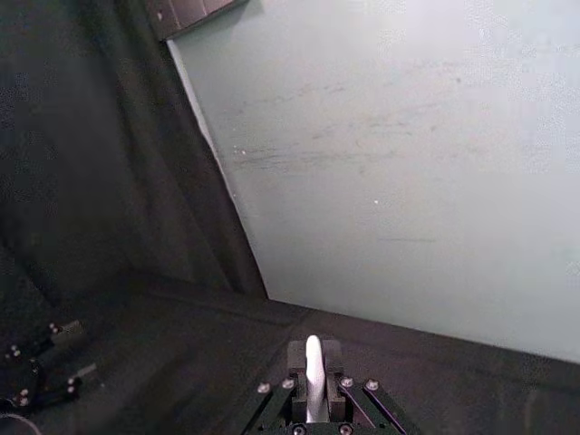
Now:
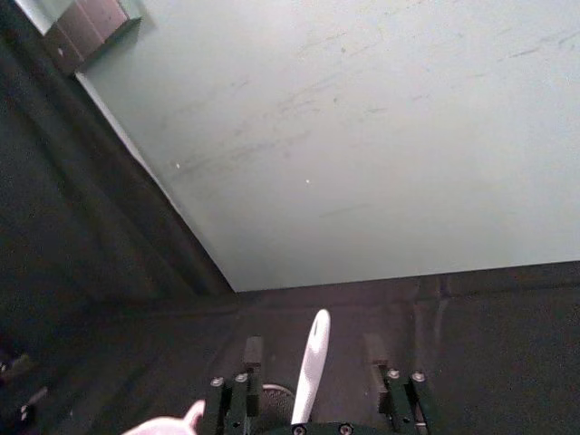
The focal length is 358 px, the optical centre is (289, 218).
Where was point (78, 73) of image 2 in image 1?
[169, 40]
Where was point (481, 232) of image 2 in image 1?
[551, 301]
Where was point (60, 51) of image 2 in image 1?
[159, 15]
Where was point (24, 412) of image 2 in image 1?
[71, 385]
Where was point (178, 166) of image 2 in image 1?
[243, 153]
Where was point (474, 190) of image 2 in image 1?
[557, 257]
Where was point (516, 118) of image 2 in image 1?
out of view
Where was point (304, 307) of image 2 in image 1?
[365, 345]
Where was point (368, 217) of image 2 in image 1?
[429, 254]
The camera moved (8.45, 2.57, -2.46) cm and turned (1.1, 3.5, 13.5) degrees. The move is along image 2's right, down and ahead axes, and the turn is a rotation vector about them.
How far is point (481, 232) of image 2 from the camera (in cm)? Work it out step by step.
Same point in image 1: (551, 301)
Lens distortion: small
With the camera's turn undone = (551, 301) rotated by (-1.1, -3.5, -13.5) degrees = (532, 246)
Shift in x = 532 − 481 = 51 px
Pixels from centre = 532 − 289 = 243 px
Depth = (focal length × move right − pixels from centre × move ahead) ÷ shift = (358 × 8.45 − 243 × (-2.46)) ÷ 51 = (3025.1 − (-597.78)) ÷ 51 = 3622.88 ÷ 51 = 71.0 cm
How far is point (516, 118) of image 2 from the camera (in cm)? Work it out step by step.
Same point in image 1: out of view, so can't triangulate
Depth ≈ 56.8 cm
